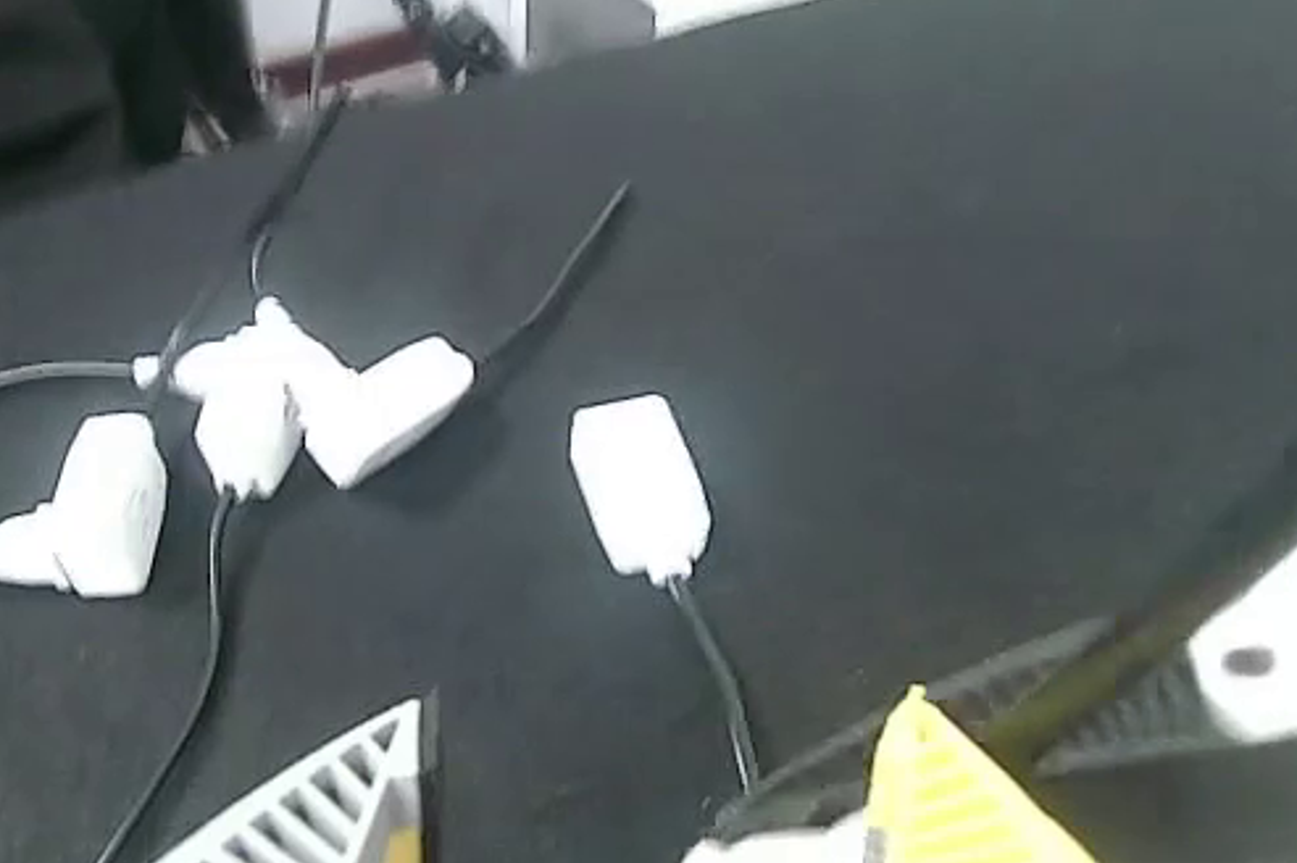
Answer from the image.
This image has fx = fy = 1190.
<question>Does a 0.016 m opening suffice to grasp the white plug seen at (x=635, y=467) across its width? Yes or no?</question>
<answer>No.</answer>
